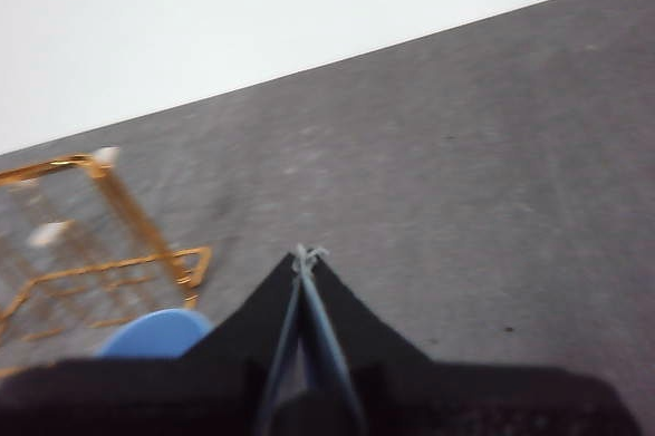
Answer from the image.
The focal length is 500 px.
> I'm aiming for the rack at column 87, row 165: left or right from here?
Left
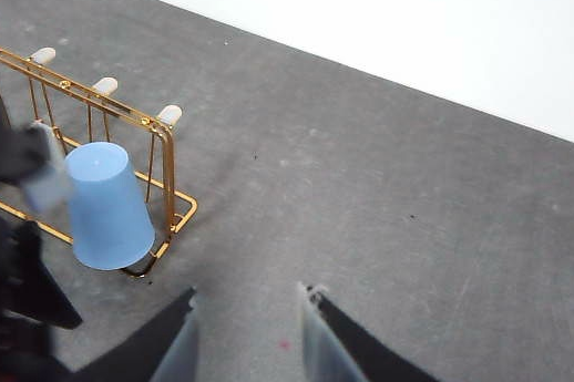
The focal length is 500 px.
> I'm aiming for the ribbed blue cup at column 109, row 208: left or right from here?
Left
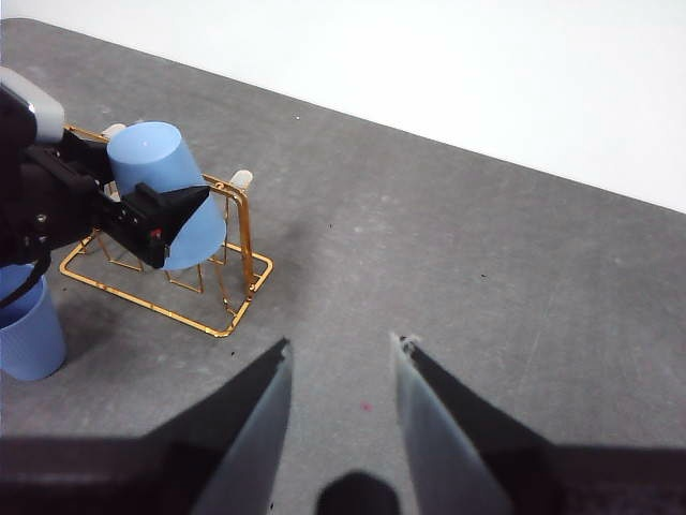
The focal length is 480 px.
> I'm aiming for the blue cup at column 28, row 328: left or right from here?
Left
